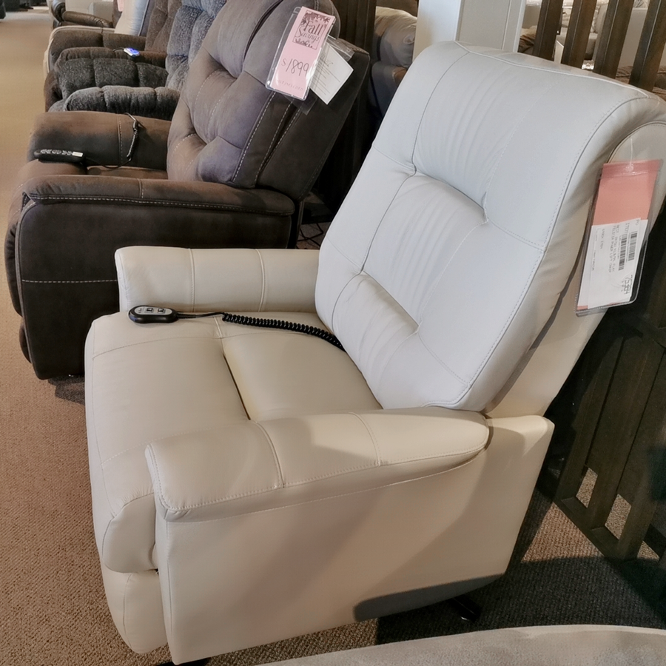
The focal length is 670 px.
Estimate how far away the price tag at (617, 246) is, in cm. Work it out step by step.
Edge pixels: (631, 161), (605, 308)
Real span ≈ 21.3 cm
Apparent span = sqrt((631 - 605)^2 + (308 - 161)^2) = 149 px
Depth = focal length * real span / apparent span = 670 * 21.3 / 149 = 95.8 cm
